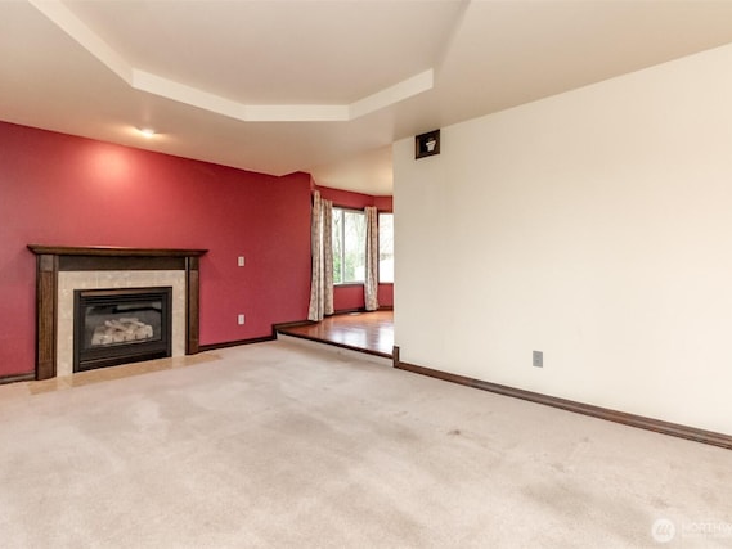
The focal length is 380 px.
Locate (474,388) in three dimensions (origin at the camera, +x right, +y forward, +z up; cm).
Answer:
(94, 331, -100)

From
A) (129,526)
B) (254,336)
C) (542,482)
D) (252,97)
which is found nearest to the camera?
(129,526)

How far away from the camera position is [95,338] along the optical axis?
3.96 meters

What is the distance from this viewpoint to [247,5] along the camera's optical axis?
2.09 meters

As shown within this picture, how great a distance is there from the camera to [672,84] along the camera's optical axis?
8.03ft

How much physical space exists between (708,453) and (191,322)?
4.71 metres

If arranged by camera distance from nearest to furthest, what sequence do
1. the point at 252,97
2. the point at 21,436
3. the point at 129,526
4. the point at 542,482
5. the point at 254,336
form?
the point at 129,526 < the point at 542,482 < the point at 21,436 < the point at 252,97 < the point at 254,336

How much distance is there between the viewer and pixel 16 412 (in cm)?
270

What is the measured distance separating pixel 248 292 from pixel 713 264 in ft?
15.5

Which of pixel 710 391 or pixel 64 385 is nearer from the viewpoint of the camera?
pixel 710 391

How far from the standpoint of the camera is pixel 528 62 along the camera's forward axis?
2.44 m

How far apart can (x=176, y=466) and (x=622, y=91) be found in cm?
362

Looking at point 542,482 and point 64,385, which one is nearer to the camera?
point 542,482

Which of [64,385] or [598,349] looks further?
[64,385]

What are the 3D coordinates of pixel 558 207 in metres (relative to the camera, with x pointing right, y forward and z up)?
(1.47, 2.93, 0.51)

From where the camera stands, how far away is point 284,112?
11.2 feet

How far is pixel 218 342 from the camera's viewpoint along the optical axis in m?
4.85

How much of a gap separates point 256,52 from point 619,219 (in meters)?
2.74

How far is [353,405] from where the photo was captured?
2.87 metres

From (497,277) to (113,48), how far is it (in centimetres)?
329

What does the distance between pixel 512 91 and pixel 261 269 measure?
12.6 ft

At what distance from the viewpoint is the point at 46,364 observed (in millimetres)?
3543

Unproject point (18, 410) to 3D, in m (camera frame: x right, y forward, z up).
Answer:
(-2.56, 2.73, -1.01)
